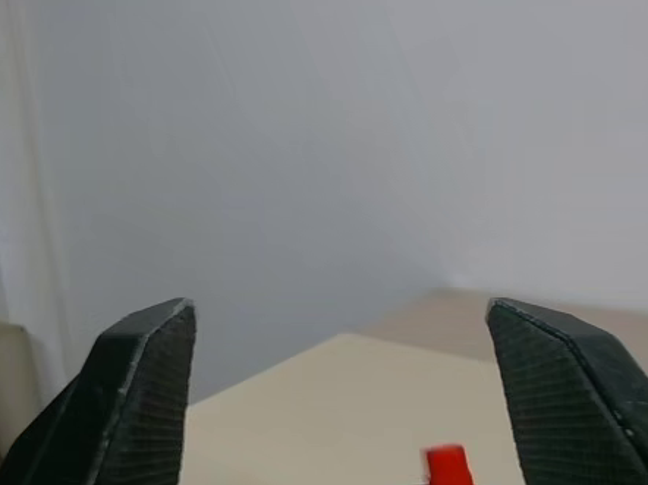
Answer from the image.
> Is the point at (239,49) more in the foreground than the point at (63,312)?
yep
> How far are the point at (63,312) and the point at (296,173) from each other? A rough figure will do.
73 cm
> How far away does the point at (8,147) sit from the point where this was shot? A rough figure will do.
113 cm
> Is the camera more than 20 cm away from the point at (166,415)?
nope
> Work out how far the point at (549,358) is from the camera's viewpoint. A rough figure will do.
8 cm
